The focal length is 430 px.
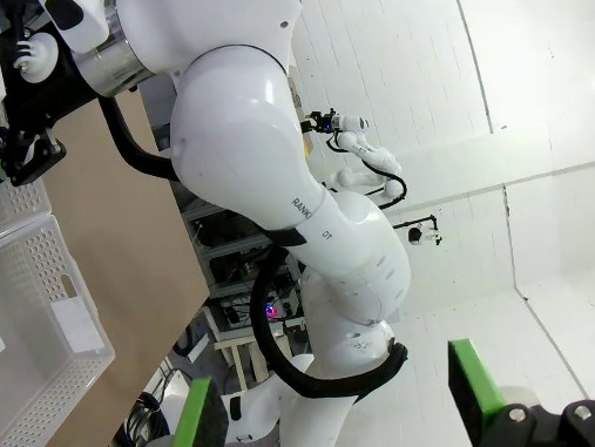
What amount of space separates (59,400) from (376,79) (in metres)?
4.032

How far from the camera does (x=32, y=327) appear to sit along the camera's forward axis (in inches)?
18.89

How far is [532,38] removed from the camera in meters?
3.473

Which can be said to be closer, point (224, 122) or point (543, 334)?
point (224, 122)

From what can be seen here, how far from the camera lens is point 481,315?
13.713 ft

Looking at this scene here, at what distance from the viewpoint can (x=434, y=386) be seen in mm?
3445

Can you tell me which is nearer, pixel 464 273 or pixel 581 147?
pixel 581 147

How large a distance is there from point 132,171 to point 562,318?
416.7 cm

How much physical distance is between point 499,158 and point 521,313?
1626mm

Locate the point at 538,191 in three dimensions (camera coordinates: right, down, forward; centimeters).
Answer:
(252.3, -36.2, 399.6)

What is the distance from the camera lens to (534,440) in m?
0.083

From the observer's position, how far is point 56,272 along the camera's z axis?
50.5cm

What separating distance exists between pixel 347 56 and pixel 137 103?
135.43 inches

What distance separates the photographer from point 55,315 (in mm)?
524

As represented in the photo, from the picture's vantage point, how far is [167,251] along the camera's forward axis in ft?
2.932

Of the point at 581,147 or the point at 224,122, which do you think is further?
the point at 581,147

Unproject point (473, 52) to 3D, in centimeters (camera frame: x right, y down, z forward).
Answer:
(167.7, -168.5, 366.9)

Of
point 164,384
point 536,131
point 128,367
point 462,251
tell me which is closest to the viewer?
point 128,367

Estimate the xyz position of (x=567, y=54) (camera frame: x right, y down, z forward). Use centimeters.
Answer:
(266.0, -173.9, 343.1)

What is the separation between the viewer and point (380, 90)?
13.142 ft

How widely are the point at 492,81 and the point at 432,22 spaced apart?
818 millimetres

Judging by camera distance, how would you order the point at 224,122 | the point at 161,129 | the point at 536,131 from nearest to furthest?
the point at 224,122 → the point at 161,129 → the point at 536,131

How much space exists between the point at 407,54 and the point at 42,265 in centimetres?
398.5
